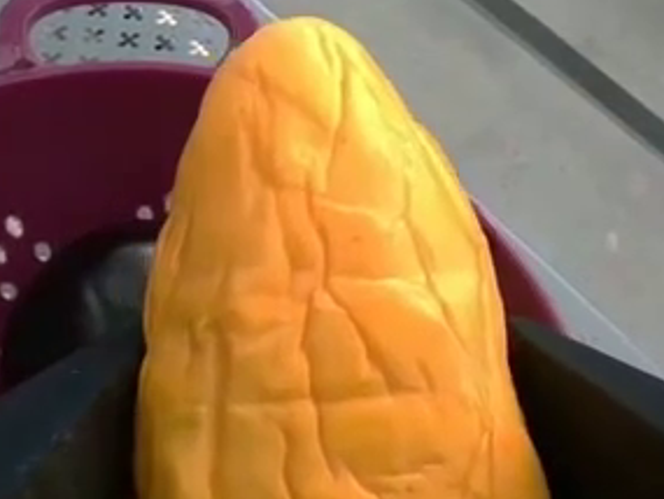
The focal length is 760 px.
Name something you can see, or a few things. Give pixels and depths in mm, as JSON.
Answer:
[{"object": "elongated orange fruit", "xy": [332, 355], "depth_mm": 79}]

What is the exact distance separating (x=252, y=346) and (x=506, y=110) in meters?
1.527

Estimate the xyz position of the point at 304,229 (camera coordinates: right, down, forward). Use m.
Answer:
(-0.003, -0.002, 0.084)

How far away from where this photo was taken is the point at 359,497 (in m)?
0.076

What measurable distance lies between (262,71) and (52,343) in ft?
0.263

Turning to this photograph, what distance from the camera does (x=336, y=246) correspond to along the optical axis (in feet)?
0.273

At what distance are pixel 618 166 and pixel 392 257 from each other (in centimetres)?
155.8

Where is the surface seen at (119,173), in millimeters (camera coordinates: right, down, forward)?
(-44, -16, 154)

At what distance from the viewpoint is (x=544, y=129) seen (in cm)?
153.6

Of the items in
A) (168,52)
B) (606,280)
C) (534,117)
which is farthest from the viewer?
(534,117)

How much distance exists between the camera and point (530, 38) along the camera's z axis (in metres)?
1.637

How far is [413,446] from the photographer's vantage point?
77mm

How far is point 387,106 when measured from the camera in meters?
0.094

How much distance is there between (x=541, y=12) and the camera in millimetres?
1679

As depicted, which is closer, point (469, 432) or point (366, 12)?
point (469, 432)

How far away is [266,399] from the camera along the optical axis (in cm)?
7.9

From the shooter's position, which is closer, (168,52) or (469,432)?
(469,432)
